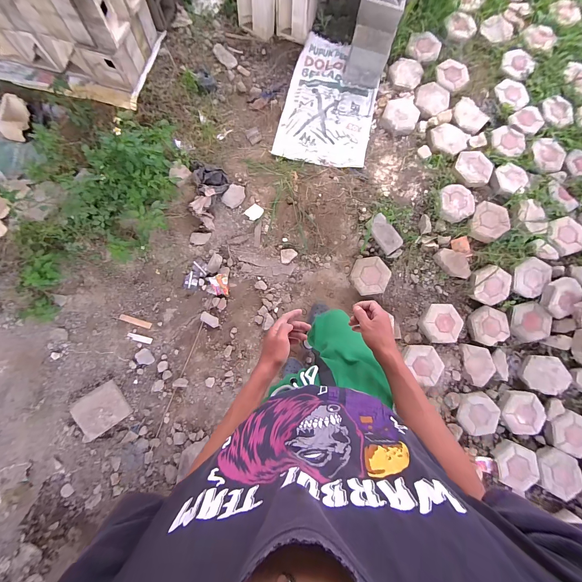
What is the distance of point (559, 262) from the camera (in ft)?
4.661

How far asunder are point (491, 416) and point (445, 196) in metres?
1.137

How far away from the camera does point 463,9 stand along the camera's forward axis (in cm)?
156.7

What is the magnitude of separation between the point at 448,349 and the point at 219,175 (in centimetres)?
153.4

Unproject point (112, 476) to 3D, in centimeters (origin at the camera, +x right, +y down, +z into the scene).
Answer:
(-81.2, 84.4, 122.6)

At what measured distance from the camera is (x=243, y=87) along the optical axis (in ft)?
5.176

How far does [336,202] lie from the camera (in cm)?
147.3

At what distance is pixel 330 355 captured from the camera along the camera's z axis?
72.6 cm

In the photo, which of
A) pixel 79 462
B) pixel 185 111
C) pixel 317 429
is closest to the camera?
pixel 317 429

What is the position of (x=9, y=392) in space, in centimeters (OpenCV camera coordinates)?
(-119.5, 43.2, 114.6)

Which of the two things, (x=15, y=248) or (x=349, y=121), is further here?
(x=349, y=121)

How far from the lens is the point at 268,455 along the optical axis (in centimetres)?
31.8

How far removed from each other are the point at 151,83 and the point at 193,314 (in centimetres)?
129.3

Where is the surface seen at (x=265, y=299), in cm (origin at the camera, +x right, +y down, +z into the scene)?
(-14.1, 4.7, 148.9)

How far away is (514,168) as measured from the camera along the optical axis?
145.5 centimetres

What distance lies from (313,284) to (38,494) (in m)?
1.515

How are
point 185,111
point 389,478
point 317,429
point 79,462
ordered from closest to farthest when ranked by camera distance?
point 389,478
point 317,429
point 79,462
point 185,111

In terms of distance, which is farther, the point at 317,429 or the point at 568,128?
the point at 568,128

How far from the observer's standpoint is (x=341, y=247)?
1492 mm

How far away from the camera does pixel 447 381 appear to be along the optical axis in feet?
4.578

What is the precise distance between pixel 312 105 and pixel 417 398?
5.414 ft

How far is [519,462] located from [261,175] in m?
1.953

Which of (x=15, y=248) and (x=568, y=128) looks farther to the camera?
(x=568, y=128)
